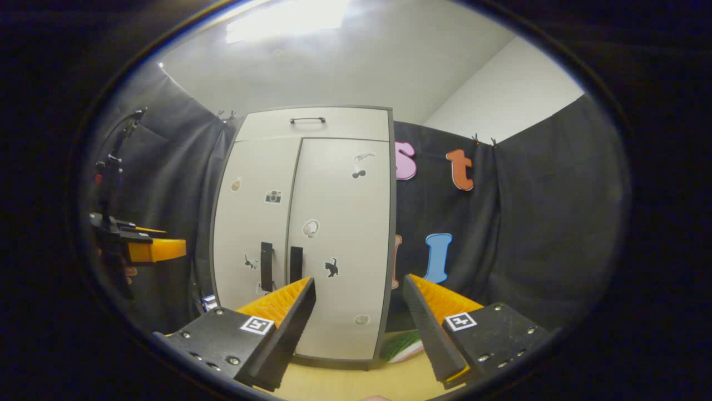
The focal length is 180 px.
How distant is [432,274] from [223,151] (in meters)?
1.349

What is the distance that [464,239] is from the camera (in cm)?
83.6

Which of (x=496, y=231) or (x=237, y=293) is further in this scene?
(x=496, y=231)

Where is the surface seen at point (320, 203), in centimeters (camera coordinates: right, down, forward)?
(-9.1, -0.5, 43.3)

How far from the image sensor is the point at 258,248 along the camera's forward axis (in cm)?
38.8

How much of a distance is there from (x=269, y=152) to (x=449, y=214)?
0.870m

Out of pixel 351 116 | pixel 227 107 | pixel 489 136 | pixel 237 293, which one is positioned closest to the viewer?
pixel 237 293

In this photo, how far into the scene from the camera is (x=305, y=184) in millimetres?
440

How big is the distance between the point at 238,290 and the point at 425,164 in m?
1.000

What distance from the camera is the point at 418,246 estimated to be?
0.806m

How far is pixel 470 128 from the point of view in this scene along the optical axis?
1268mm

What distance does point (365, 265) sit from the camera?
41.2 centimetres

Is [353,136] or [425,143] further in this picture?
[425,143]

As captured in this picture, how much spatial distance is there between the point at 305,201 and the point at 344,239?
0.473 ft

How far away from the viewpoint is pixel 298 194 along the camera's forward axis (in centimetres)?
43.2

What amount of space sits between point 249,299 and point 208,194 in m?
0.622

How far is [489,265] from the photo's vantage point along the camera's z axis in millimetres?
801

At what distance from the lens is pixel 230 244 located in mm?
381

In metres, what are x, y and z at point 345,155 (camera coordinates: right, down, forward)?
(-0.032, -0.151, 0.466)

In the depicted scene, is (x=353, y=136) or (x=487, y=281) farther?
(x=487, y=281)

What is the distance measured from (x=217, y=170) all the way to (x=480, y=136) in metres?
1.874

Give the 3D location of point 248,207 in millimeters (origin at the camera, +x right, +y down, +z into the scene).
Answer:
(-284, 8, 405)

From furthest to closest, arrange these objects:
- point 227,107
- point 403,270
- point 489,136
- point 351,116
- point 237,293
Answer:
point 227,107, point 489,136, point 403,270, point 351,116, point 237,293
